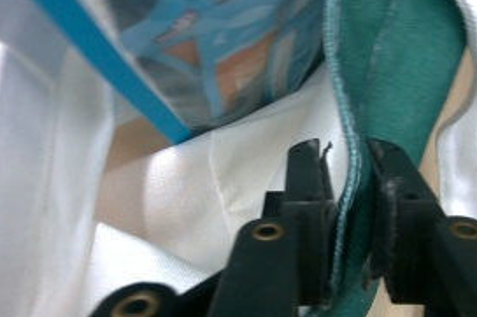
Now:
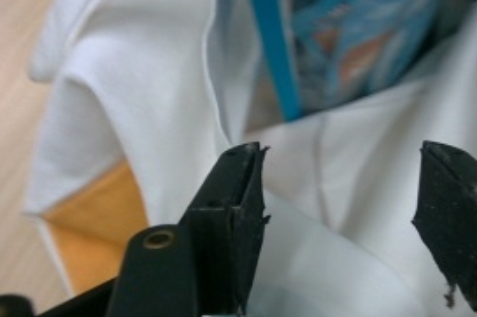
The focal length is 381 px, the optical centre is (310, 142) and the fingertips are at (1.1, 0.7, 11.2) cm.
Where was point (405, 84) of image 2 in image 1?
[308, 88]
